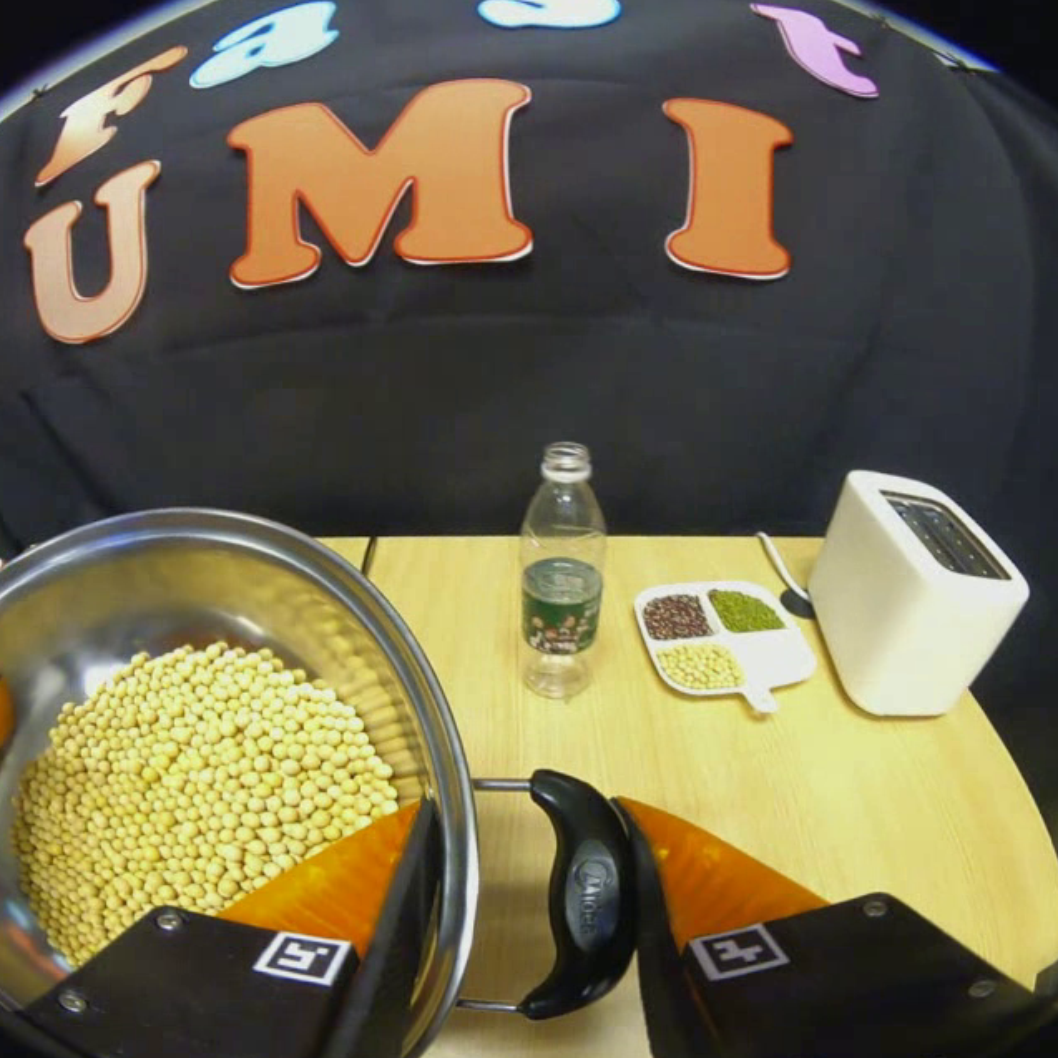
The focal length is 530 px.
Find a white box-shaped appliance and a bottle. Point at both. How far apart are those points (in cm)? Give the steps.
White box-shaped appliance: pixel (917, 588), depth ~ 30.4 cm
Bottle: pixel (563, 522), depth ~ 33.2 cm
Offset in the image plane ~ 26.6 cm
Depth offset = 33.2 - 30.4 = 2.8 cm
Straight-line distance = sqrt(offset in the image plane**2 + depth offset**2) = sqrt(26.6**2 + 2.8**2) = 26.7 cm
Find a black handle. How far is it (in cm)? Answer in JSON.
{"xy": [593, 862], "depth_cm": 10.1}
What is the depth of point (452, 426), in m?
0.63
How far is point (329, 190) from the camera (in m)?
0.42
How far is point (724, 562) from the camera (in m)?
0.60
